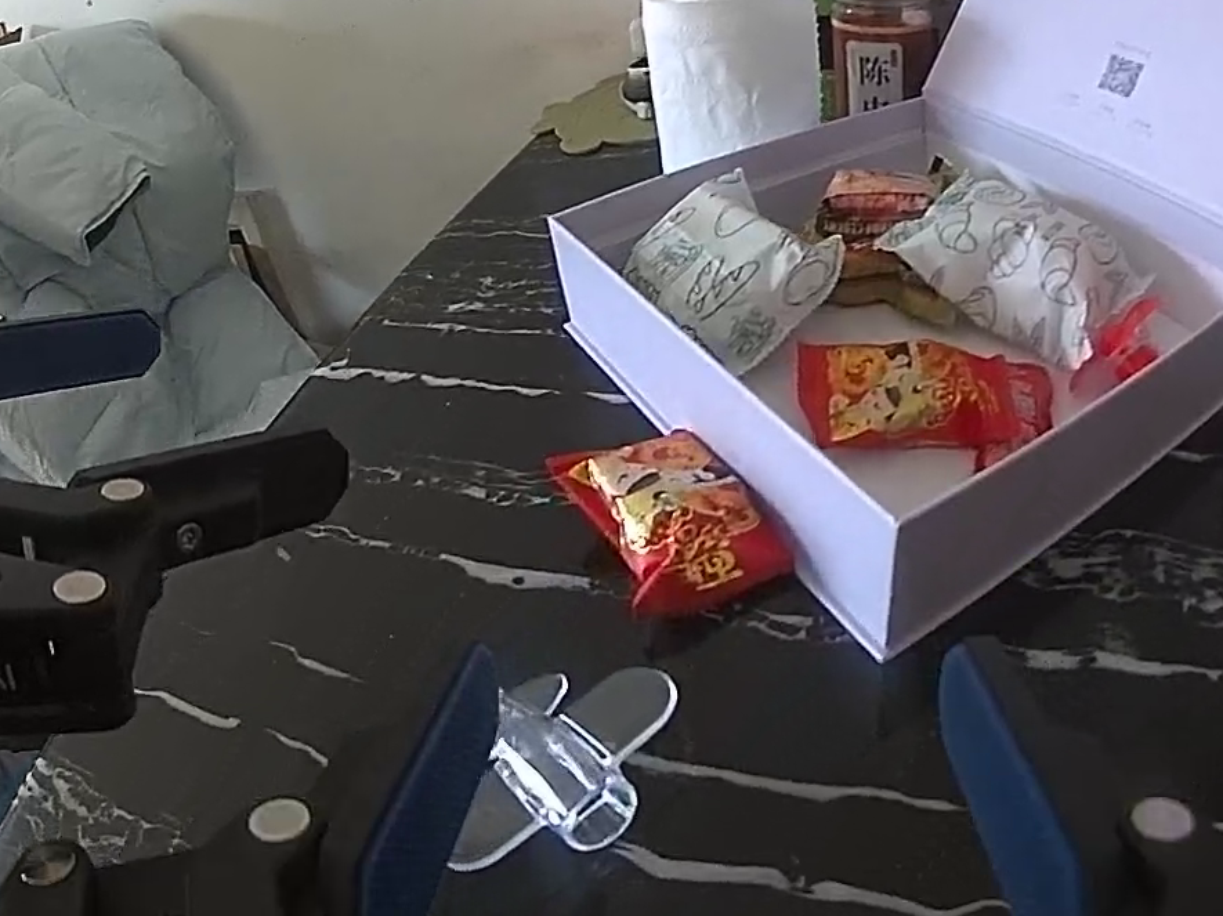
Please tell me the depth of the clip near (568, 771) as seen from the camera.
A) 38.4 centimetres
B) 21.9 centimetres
B) 21.9 centimetres
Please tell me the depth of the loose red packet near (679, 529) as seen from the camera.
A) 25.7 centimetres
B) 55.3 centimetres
A) 25.7 centimetres
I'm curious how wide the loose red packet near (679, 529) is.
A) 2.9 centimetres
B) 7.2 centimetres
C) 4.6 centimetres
C) 4.6 centimetres
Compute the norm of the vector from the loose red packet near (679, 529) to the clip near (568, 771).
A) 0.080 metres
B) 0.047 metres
A) 0.080 metres
